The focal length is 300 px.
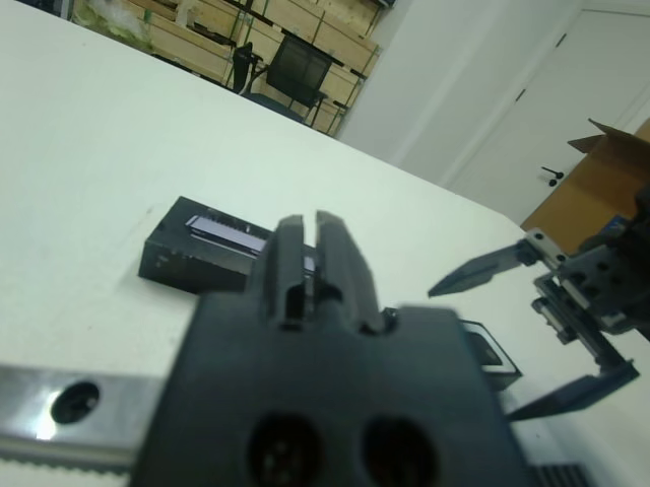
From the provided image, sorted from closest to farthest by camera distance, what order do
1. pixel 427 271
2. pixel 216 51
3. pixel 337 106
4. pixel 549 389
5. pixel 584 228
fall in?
pixel 549 389 < pixel 427 271 < pixel 584 228 < pixel 216 51 < pixel 337 106

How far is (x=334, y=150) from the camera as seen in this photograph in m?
0.592

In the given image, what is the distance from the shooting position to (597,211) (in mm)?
1674

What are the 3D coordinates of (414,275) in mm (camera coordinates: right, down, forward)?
(112, 32, 312)

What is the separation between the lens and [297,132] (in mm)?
572

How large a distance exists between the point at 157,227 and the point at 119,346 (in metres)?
0.060

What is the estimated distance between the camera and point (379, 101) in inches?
102.12

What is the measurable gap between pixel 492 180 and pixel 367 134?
3.686ft

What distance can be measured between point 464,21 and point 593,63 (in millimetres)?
949

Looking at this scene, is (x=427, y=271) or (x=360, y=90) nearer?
(x=427, y=271)

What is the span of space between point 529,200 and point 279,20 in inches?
88.41

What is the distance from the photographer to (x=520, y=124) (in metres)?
2.416

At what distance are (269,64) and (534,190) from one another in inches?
84.76

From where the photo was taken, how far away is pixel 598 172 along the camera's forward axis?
1.734m

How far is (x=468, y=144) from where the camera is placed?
2.812 metres

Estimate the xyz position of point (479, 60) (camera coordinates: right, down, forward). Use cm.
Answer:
(141.4, -151.4, 243.6)

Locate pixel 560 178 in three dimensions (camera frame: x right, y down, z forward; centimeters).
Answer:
(169.9, -45.0, 199.5)

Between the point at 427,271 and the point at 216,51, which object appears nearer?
the point at 427,271

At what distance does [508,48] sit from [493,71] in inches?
7.45

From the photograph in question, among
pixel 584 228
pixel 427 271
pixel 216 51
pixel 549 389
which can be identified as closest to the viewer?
pixel 549 389

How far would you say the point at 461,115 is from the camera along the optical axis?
2.666 meters

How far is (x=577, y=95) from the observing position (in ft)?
6.730
